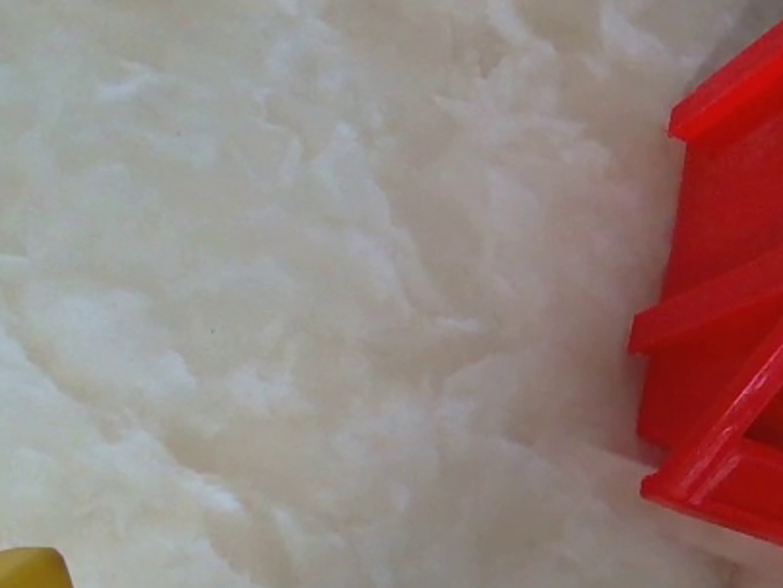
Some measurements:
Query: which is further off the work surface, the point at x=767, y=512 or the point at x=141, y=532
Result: The point at x=767, y=512
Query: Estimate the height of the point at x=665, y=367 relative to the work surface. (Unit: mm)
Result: Roughly 16 mm
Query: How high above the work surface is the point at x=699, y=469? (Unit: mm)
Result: Roughly 41 mm
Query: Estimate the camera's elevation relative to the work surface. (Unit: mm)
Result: Roughly 207 mm
